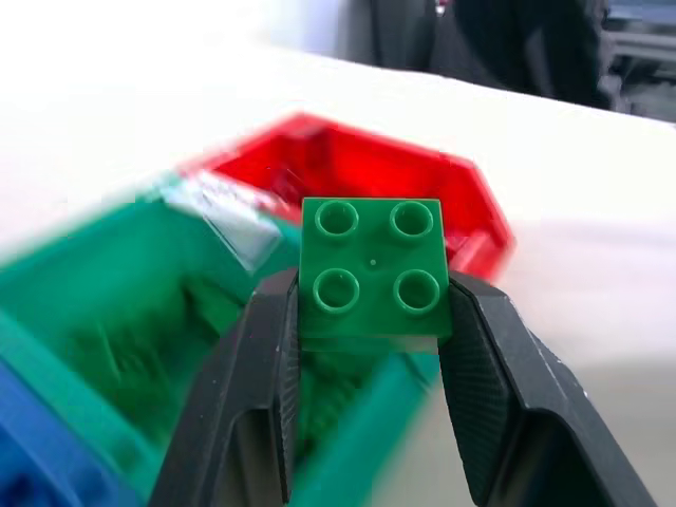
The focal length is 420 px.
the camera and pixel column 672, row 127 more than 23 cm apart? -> yes
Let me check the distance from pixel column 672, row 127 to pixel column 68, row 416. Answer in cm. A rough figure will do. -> 69 cm
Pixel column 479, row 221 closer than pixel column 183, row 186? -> no
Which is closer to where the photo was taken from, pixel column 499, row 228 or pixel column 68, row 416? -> pixel column 68, row 416
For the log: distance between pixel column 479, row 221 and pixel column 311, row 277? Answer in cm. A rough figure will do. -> 20 cm
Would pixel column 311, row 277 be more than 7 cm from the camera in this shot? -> yes
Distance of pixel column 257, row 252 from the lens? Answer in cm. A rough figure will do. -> 21 cm
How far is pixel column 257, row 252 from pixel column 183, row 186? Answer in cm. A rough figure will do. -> 5 cm
